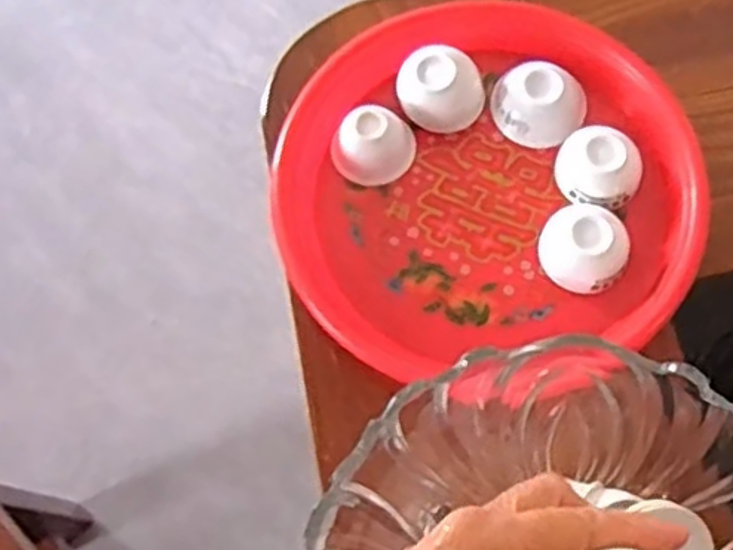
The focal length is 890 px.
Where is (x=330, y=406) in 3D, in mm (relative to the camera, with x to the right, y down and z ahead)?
(-19, 73, 518)

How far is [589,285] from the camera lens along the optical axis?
515mm

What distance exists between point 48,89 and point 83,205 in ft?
0.750

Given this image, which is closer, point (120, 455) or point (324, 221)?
point (324, 221)

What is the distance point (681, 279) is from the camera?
0.499 metres

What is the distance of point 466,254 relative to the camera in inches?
21.24

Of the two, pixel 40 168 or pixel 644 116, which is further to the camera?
pixel 40 168

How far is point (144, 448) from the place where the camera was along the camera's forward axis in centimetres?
125.8

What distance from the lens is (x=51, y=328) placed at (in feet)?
4.353

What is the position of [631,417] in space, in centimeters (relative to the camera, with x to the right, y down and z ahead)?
(13.3, 7.2, 44.4)

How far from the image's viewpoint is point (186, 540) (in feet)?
3.959

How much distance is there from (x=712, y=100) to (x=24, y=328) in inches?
41.53

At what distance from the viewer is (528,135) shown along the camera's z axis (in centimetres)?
56.2

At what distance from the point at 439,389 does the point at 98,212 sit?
106.5 centimetres

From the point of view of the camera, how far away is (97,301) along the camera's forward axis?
133.4 centimetres

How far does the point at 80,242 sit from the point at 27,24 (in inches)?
16.27

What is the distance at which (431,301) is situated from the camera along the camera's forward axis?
53.2cm

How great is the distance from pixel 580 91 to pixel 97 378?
0.933m

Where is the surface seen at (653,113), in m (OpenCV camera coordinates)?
(0.182, -0.102, 0.545)

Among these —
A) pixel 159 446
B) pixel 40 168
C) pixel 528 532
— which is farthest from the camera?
pixel 40 168

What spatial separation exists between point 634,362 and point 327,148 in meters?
0.243

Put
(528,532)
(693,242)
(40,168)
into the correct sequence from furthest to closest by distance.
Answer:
(40,168) → (693,242) → (528,532)

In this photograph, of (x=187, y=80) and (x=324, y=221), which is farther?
(x=187, y=80)
